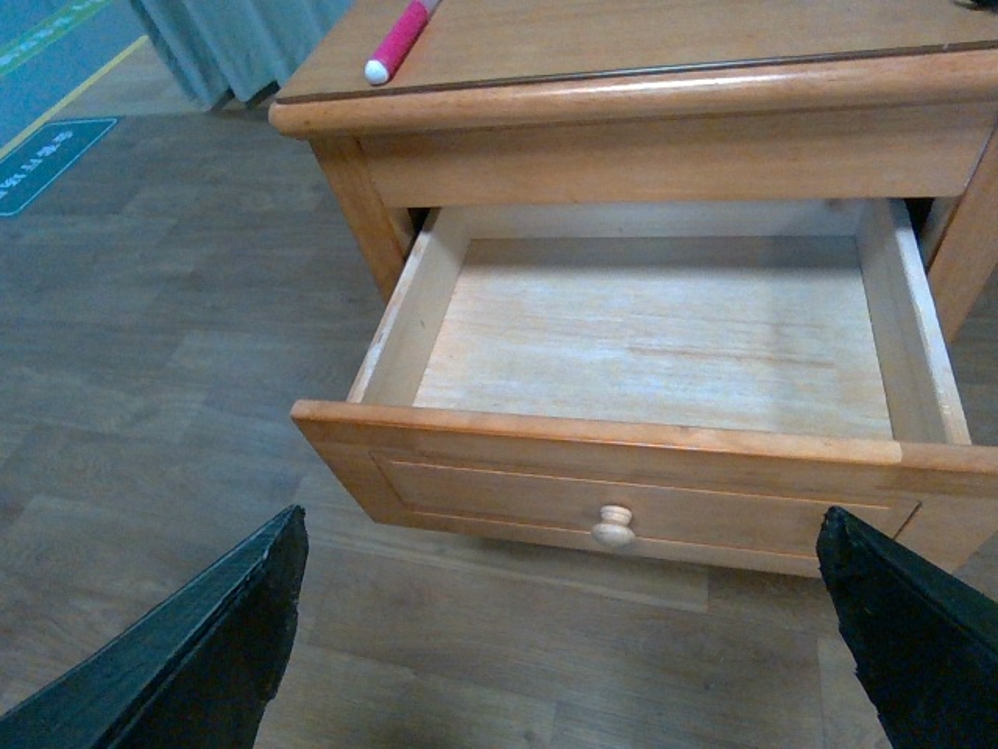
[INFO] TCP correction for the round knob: Right: 5.5cm, then down: 17.6cm
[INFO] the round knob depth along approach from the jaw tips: 18.4cm
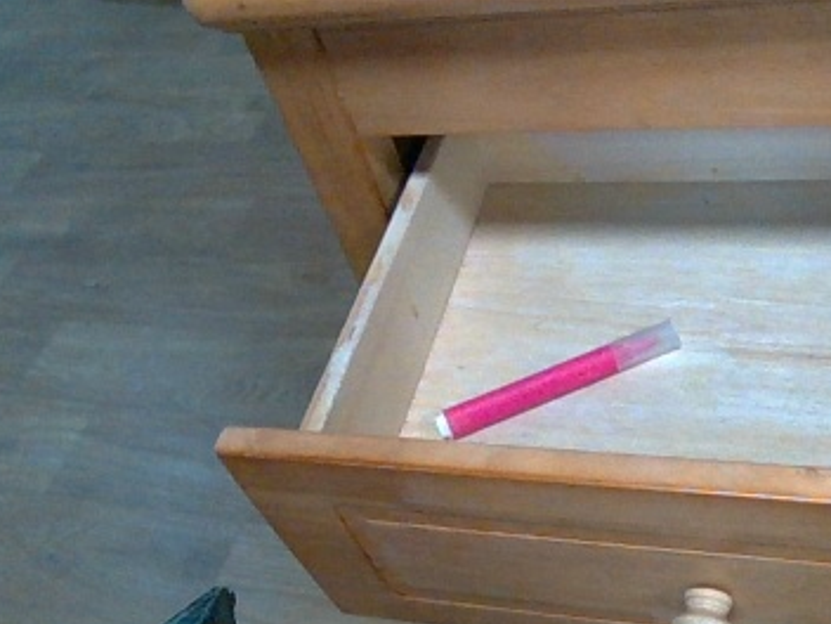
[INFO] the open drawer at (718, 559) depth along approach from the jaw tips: 18.9cm
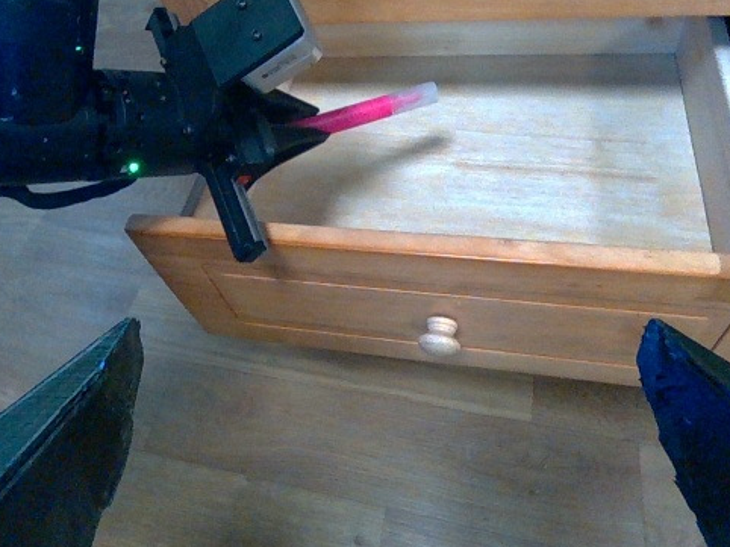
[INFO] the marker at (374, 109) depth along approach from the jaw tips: 31.5cm
